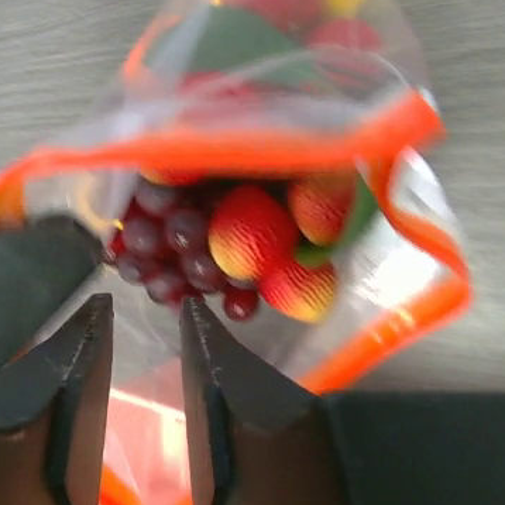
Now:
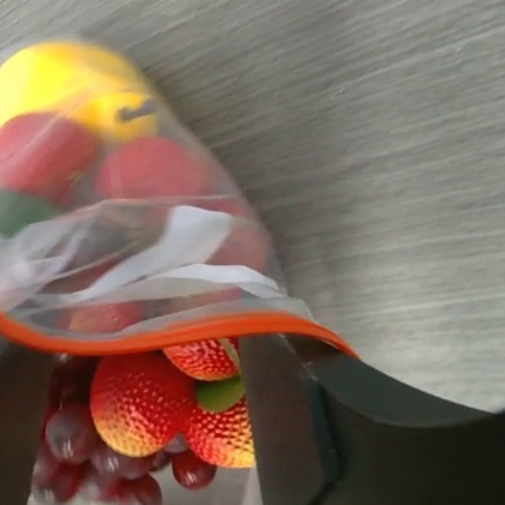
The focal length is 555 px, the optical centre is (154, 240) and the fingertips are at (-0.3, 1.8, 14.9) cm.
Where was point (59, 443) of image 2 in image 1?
[175, 234]
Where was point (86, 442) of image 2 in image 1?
[196, 244]
